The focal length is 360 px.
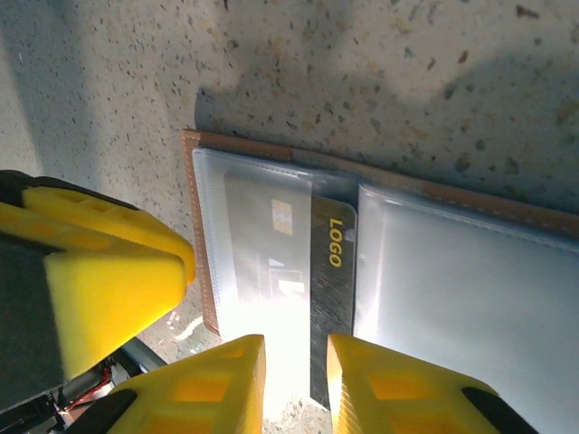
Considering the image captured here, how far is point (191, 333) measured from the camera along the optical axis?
0.229m

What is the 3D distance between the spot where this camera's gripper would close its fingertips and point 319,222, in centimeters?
3.6

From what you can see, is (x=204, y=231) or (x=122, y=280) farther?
(x=204, y=231)

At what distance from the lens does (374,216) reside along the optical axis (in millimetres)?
90

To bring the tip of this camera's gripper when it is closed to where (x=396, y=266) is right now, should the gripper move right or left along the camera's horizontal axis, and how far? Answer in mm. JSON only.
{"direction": "right", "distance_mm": 25}

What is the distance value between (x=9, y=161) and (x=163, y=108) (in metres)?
0.381

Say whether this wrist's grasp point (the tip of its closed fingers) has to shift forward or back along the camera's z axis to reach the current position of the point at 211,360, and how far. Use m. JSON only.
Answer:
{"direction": "back", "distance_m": 0.018}

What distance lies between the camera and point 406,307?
0.093 m

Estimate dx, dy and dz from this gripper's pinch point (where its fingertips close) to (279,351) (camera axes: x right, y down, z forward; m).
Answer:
(-0.006, 0.018, 0.050)

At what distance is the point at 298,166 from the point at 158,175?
10.2cm

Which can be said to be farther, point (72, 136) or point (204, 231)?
point (72, 136)

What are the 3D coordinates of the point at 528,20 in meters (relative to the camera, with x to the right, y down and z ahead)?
(0.043, -0.036, 0.064)

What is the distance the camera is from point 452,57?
0.074 metres

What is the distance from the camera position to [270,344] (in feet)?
0.474

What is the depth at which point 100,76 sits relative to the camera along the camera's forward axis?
0.181m

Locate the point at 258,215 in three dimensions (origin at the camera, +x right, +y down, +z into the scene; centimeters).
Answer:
(-1.1, -0.2, 12.0)

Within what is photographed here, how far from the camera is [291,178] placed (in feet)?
0.343

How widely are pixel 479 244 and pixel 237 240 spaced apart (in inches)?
3.34

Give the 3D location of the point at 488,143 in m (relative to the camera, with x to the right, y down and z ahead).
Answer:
(0.042, -0.017, 0.075)

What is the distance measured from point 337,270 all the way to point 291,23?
7.1 cm

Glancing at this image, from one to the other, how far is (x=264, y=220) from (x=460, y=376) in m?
0.073

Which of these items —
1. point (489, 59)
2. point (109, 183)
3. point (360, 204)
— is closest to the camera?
point (489, 59)

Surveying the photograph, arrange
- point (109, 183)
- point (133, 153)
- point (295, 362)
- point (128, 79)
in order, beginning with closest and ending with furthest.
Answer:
point (295, 362) < point (128, 79) < point (133, 153) < point (109, 183)

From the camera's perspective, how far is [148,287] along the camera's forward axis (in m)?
0.105

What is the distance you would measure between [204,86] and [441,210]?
9.6 centimetres

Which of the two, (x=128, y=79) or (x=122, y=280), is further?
(x=128, y=79)

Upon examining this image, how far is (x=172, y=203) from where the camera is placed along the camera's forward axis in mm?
180
